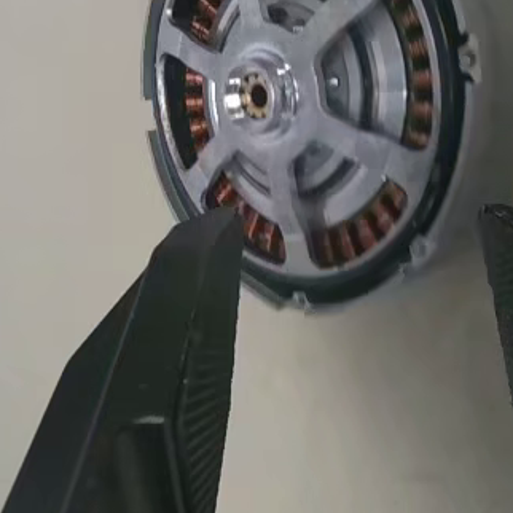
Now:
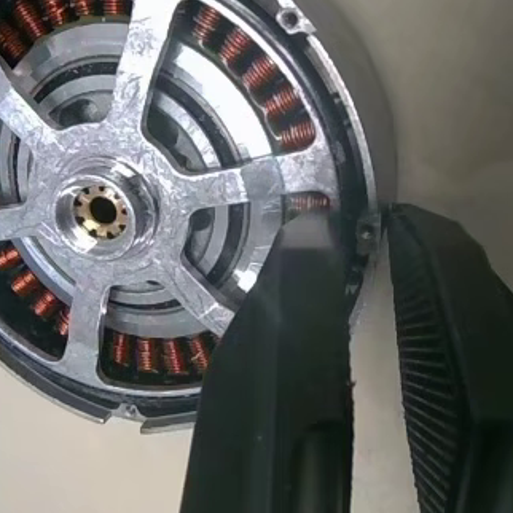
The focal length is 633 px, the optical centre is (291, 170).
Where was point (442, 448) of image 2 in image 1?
on the gripper
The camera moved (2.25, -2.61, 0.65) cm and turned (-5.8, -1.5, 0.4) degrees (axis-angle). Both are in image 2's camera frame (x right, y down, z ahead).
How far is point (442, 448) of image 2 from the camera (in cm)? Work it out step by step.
In image 1: it moves with the camera, so can't triangulate
Estimated depth ~ 6.7 cm
